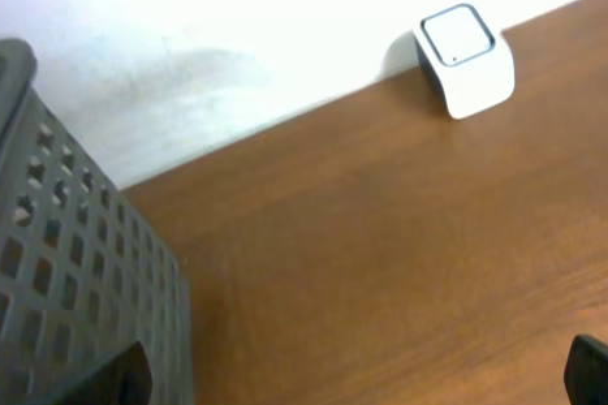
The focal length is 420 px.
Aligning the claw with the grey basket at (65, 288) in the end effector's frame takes 0.189 m left and 0.089 m down.
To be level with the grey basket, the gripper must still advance 0.149 m.
